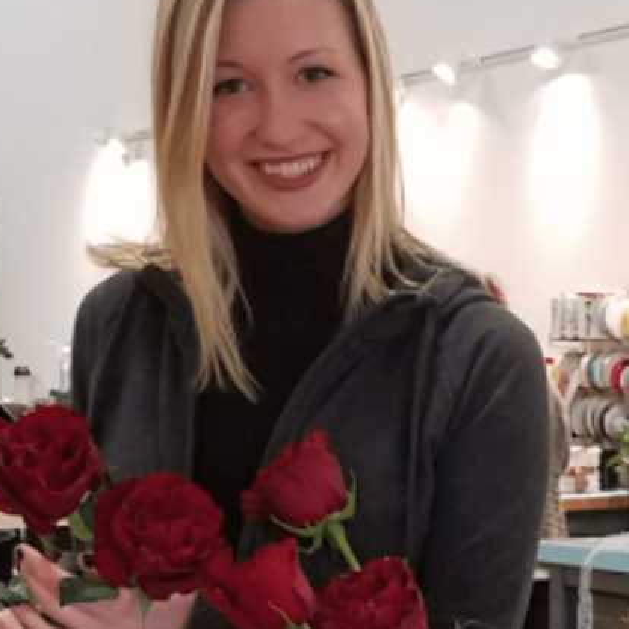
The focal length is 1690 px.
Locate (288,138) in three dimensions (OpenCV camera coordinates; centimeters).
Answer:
(-2, -11, 103)

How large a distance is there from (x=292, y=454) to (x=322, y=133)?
36 centimetres

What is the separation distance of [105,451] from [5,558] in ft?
12.0

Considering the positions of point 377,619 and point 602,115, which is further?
point 602,115

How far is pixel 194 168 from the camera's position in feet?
3.43

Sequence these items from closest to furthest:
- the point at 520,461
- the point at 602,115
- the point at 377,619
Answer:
the point at 377,619
the point at 520,461
the point at 602,115

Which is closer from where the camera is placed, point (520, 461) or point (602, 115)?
point (520, 461)

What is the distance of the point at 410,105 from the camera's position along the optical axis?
7.27 metres

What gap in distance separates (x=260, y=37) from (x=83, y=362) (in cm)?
29

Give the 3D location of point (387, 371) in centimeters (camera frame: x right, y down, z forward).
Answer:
(5, 4, 106)

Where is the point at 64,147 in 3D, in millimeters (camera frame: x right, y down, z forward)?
(-1355, -904, 9247)

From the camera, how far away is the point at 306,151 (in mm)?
1052

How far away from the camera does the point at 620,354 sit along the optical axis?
6.25 meters

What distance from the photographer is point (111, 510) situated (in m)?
0.71

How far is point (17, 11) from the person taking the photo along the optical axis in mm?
9508

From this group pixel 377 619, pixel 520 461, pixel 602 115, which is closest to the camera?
pixel 377 619

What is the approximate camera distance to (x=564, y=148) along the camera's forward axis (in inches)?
258

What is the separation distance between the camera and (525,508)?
1003 millimetres

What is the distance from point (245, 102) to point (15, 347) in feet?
27.2

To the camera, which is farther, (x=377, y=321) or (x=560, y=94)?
(x=560, y=94)

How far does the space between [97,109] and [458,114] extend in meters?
2.78

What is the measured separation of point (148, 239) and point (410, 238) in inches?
7.9

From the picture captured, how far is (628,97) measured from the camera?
631 centimetres
